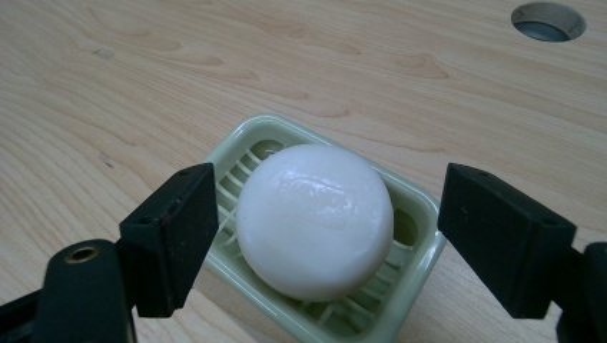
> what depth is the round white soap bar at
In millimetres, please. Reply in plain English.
Seen from the camera, the round white soap bar lies at a depth of 120 mm.
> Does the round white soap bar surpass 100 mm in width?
nope
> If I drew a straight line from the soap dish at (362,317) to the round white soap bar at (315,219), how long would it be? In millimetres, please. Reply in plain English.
The segment joining the soap dish at (362,317) and the round white soap bar at (315,219) has a length of 45 mm.
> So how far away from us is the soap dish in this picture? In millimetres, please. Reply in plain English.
In camera coordinates, the soap dish has a depth of 124 mm.
